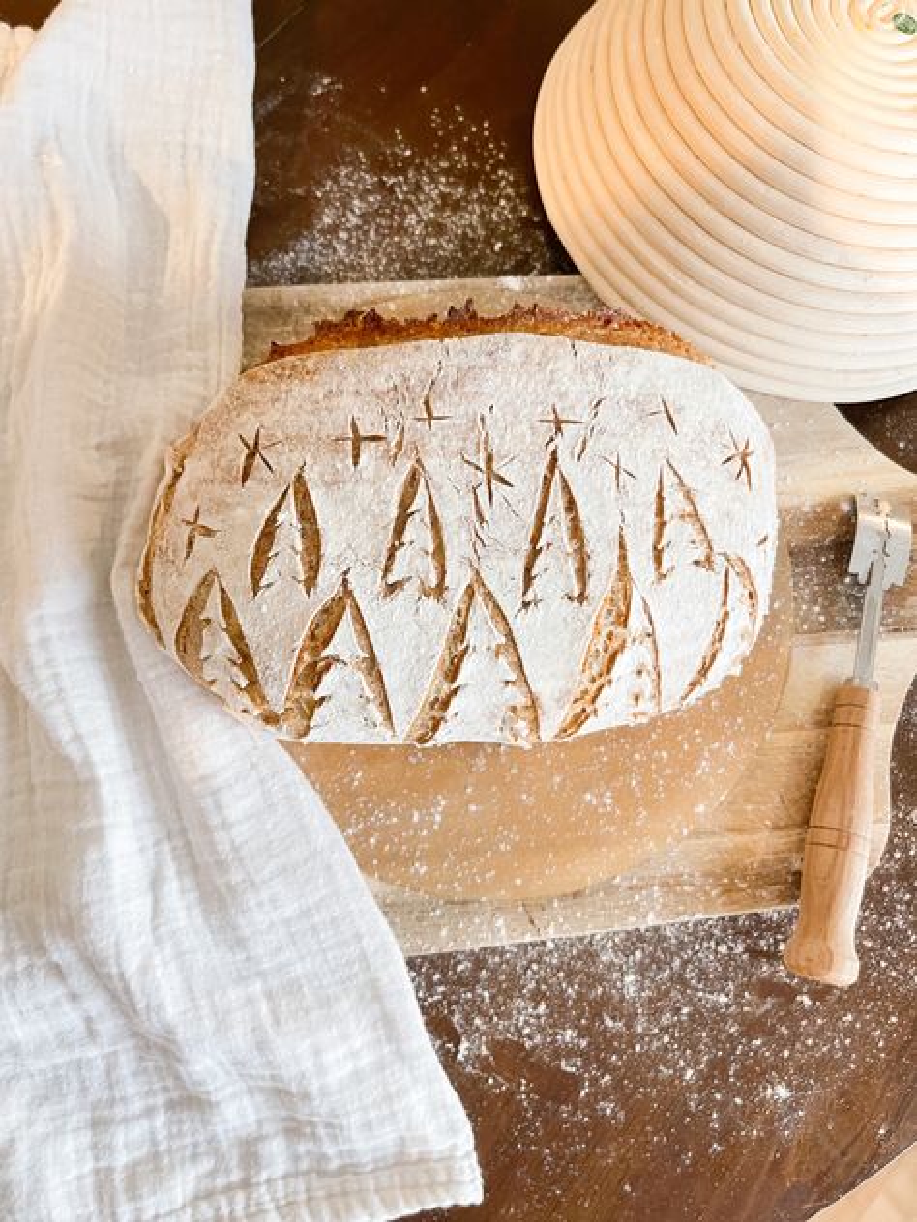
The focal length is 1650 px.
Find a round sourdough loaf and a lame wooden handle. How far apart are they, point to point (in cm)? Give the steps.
Round sourdough loaf: pixel (465, 528), depth ≈ 57.3 cm
Lame wooden handle: pixel (838, 845), depth ≈ 66.6 cm
Difference in the image plane ≈ 19.5 cm
Depth difference = 66.6 - 57.3 = 9.3 cm
Straight-line distance = √(difference in the image plane² + depth difference²) = √(19.5² + 9.3²) = 21.6 cm
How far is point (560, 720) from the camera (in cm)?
60.3
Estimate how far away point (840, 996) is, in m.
0.711
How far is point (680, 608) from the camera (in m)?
0.590
